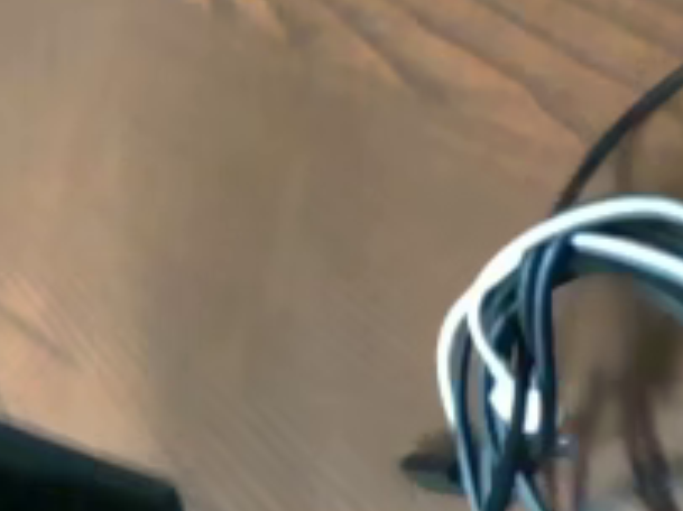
> From the camera, how far is point [196, 300], in meters? Tell me briefly.
Around 0.462 m.
> Range to point [681, 25], in meters? Tell me briefly.
Somewhere near 0.299 m.
> Which has the larger distance to the camera, point [395, 458] or point [644, 344]? Tell me briefly.
Point [395, 458].
> distance camera point [472, 5]
Measure in meters. Tell me briefly.
0.362 m or so.
> I'd like to know the distance between point [280, 428] and point [681, 25]. Measure in meters. Tell me briefly.
Looks like 0.205 m.
